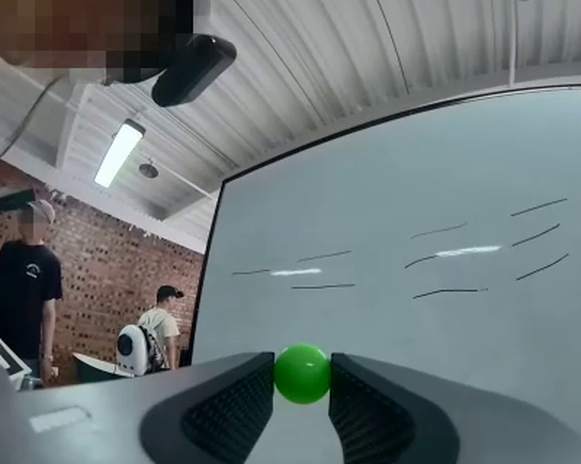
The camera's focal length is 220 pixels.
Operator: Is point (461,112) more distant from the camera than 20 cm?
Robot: Yes
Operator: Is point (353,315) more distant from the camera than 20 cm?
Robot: Yes
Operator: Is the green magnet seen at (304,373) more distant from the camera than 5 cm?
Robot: Yes
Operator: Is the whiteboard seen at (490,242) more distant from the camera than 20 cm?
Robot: Yes
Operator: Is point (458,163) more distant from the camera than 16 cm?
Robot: Yes
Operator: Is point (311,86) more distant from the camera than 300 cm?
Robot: No
